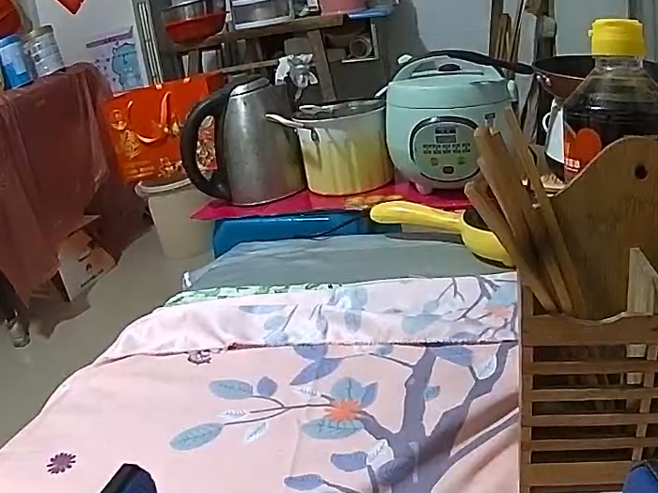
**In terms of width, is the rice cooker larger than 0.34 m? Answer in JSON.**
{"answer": false}

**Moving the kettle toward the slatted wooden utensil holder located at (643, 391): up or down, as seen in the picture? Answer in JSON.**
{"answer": "down"}

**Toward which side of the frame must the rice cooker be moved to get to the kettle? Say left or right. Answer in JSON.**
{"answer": "left"}

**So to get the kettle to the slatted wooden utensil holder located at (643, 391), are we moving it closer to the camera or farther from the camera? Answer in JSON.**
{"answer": "closer"}

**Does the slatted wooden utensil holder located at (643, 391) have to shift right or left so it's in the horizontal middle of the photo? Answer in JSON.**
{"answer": "left"}

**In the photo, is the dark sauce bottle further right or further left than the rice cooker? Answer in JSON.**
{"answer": "right"}

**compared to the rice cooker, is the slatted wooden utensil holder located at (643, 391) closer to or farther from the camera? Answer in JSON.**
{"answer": "closer"}

